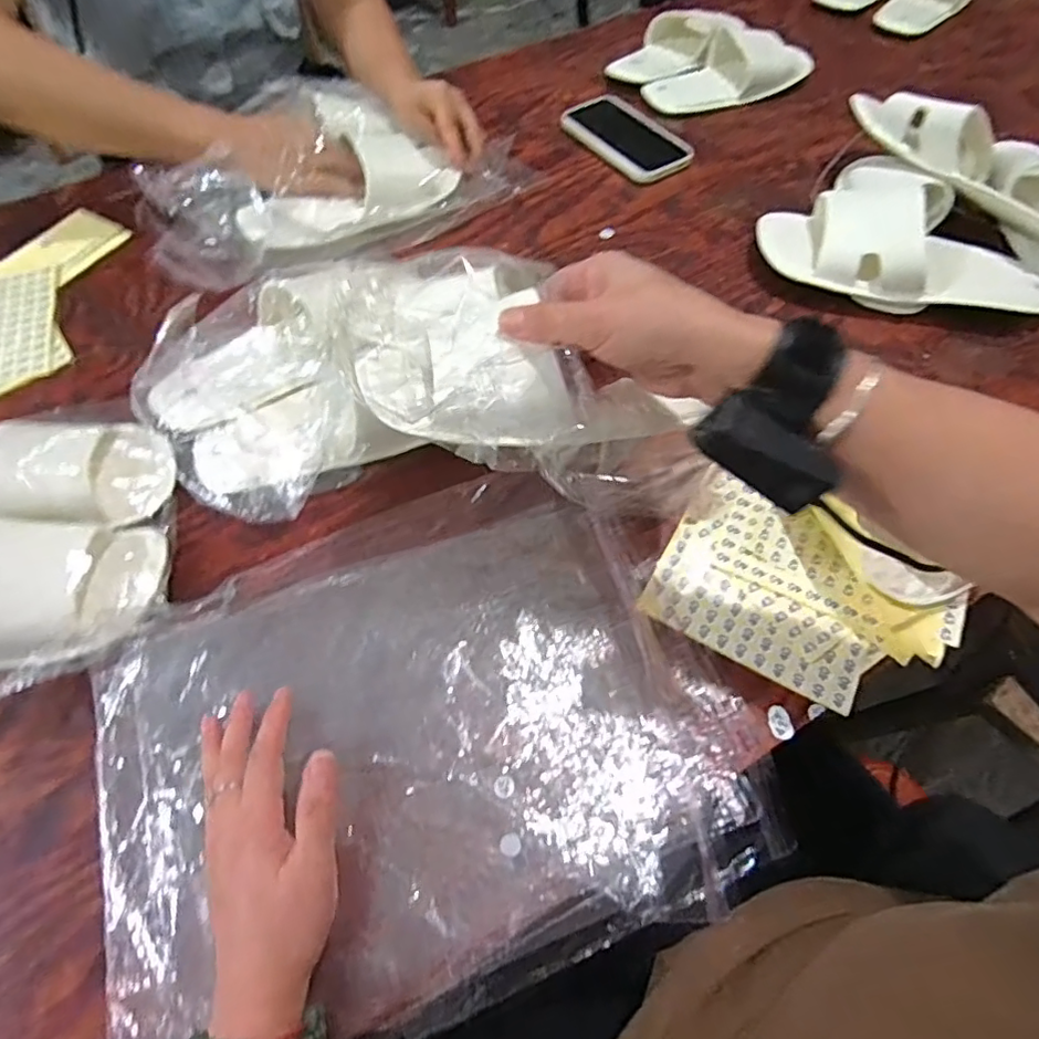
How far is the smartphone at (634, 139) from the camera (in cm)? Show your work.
Opposite edges: (575, 106), (676, 172)
True size across the line of sight ≈ 14.7 cm
Size in the image = sqrt((676 - 575)^2 + (172 - 106)^2) = 121 px
Focal length ≈ 620 px
Distance = focal length * true size / size in the image = 620 * 14.7 / 121 = 75.3 cm
